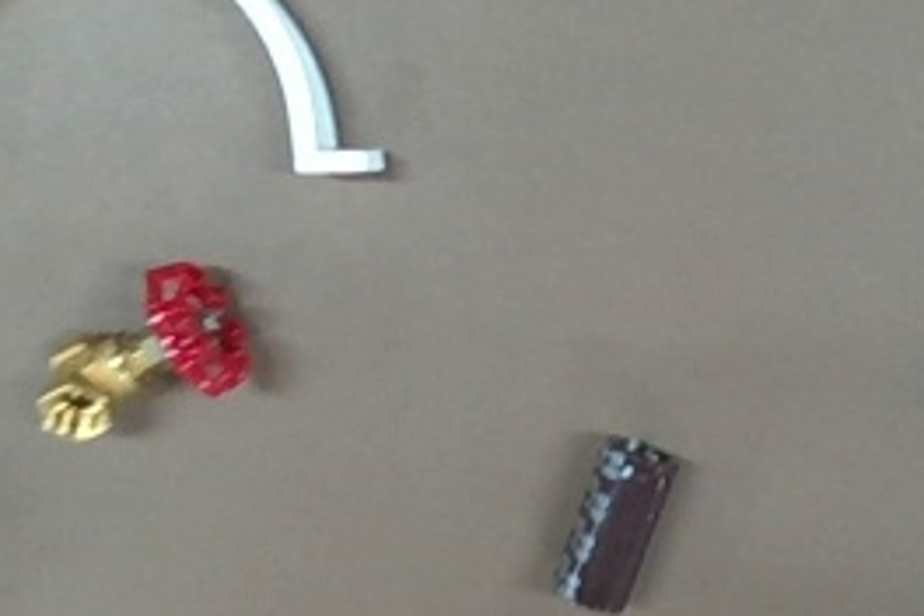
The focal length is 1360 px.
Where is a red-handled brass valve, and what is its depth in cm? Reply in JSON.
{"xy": [194, 341], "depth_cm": 47.6}
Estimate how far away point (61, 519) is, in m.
0.538
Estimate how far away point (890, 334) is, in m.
0.505
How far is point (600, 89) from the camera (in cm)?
49.1
